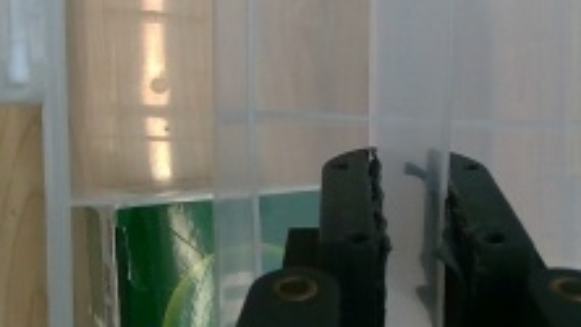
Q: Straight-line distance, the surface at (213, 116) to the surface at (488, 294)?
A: 19.8 cm
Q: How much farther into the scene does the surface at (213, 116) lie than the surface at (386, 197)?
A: That's about 16.1 cm.
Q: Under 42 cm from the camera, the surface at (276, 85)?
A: Yes
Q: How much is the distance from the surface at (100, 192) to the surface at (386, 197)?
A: It comes to 17.0 cm.
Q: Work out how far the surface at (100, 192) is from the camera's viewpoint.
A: Roughly 24.0 cm from the viewpoint.
